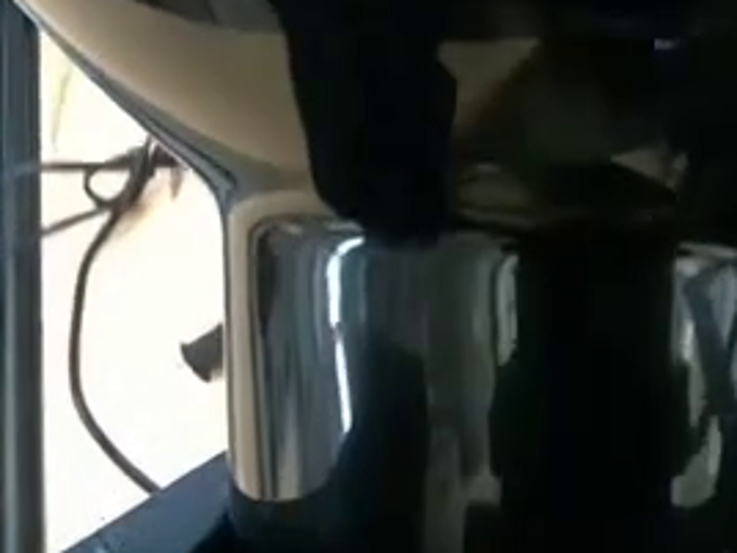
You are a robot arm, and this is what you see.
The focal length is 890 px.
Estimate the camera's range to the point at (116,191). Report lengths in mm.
It's 528 mm away.

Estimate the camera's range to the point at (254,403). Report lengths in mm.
It's 75 mm away.

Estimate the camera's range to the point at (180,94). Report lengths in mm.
It's 65 mm away.

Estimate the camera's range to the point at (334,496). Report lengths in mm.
It's 70 mm away.

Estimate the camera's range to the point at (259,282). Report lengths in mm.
It's 73 mm away.

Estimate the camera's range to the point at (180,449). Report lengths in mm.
It's 459 mm away.

